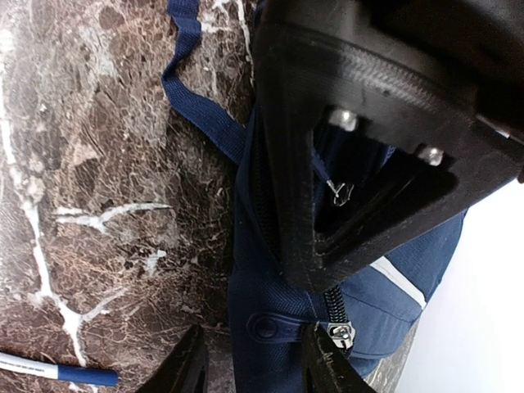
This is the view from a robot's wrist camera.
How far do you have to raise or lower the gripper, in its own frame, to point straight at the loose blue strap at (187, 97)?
7.3 cm up
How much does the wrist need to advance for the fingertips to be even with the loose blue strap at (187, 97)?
around 11.3 cm
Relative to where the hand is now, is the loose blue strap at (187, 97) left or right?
left
